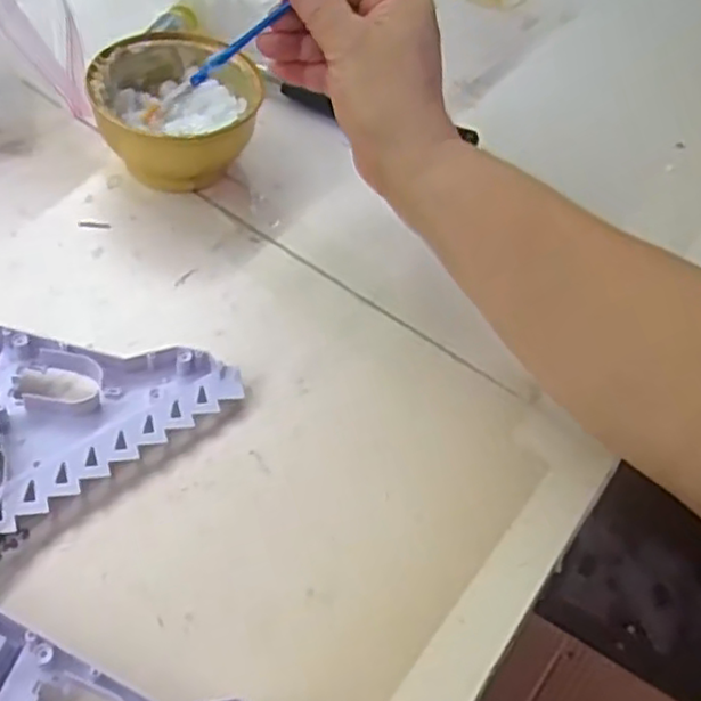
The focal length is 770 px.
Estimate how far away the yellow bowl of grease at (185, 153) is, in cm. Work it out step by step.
Edge pixels: (87, 96), (265, 96)
Physical size ≈ 10.8 cm
Apparent size = 265 - 87 = 178 px
Distance = focal length * physical size / apparent size = 770 * 10.8 / 178 = 46.7 cm
